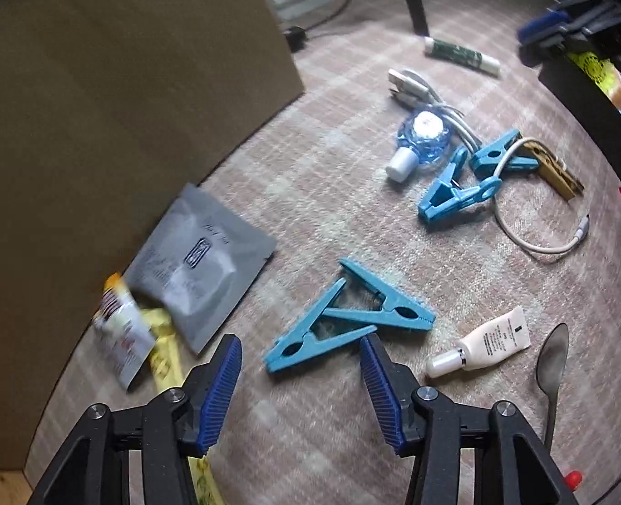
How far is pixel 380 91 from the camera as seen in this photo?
0.17 meters

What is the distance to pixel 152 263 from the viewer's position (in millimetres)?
143

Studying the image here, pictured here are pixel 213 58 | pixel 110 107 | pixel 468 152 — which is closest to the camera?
pixel 110 107

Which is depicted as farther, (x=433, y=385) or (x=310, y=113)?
(x=310, y=113)

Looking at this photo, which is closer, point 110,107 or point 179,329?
point 110,107

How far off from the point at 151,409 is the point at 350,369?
0.09 meters

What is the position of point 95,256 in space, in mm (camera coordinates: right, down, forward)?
(-125, 1, 130)

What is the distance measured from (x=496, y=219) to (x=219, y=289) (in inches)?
6.26

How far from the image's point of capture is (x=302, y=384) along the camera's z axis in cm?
12.6

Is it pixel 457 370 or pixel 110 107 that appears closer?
pixel 110 107

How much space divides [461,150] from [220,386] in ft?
0.55

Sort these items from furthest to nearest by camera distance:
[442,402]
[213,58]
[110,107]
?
[213,58], [110,107], [442,402]

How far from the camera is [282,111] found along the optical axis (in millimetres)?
172

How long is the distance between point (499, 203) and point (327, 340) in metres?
0.13

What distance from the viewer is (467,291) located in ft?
0.42

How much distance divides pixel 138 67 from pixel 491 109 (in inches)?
8.78

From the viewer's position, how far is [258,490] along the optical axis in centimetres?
11.1

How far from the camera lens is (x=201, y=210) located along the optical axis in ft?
0.50

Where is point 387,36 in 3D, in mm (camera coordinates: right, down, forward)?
(69, -191, 188)

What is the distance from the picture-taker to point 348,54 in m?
0.18

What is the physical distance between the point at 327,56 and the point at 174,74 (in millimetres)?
129

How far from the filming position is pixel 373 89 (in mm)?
169

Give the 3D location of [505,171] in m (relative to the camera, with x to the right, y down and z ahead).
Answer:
(0.124, -0.053, 0.142)
